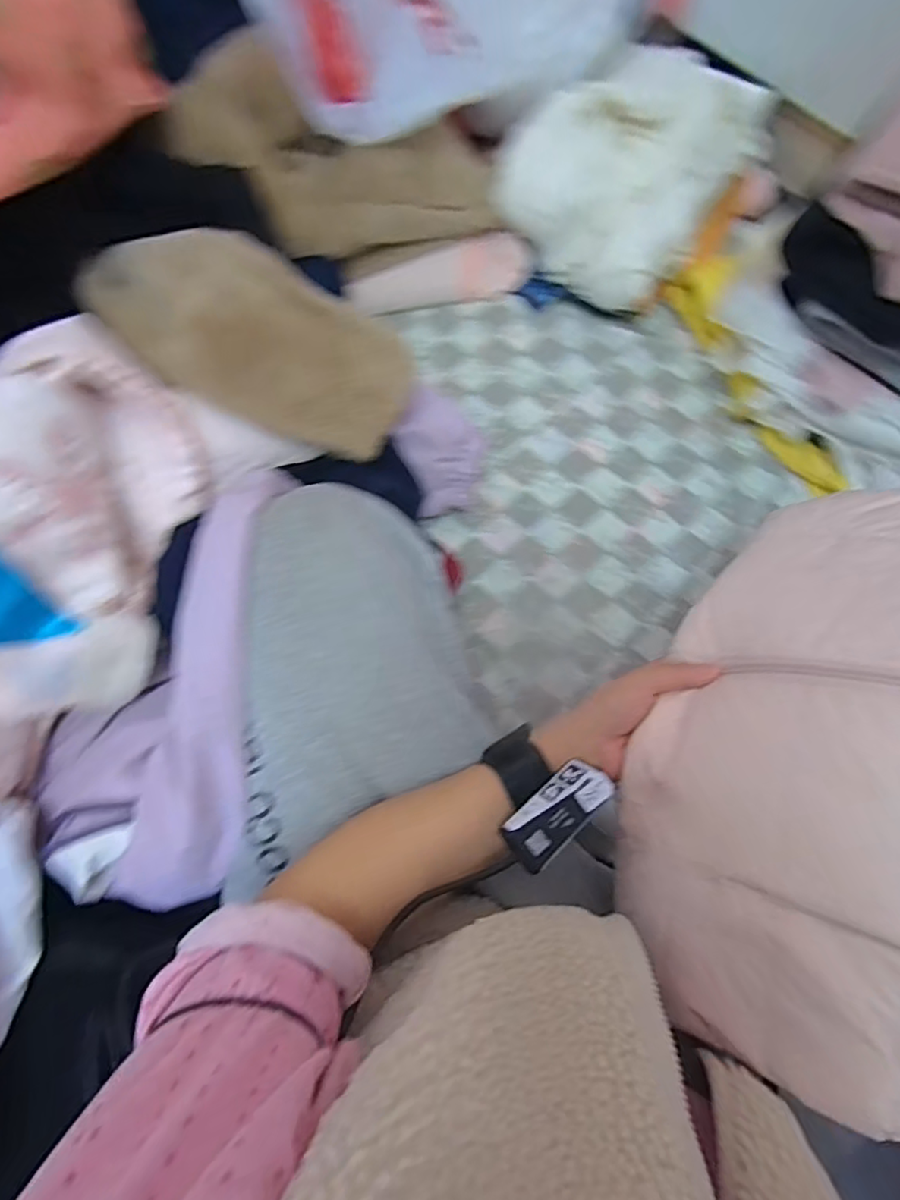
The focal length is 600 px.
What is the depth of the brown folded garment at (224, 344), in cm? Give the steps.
Edge pixels: (113, 246), (393, 432)
Real span ≈ 29.0 cm
Span in the image = √((393 - 113)² + (432 - 246)²) = 336 px
Depth = focal length × real span / span in the image = 600 × 29.0 / 336 = 51.8 cm
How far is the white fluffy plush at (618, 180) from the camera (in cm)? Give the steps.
Edge pixels: (701, 57), (540, 269)
Real span ≈ 30.1 cm
Span in the image = √((701 - 540)² + (269 - 57)²) = 266 px
Depth = focal length × real span / span in the image = 600 × 30.1 / 266 = 67.9 cm
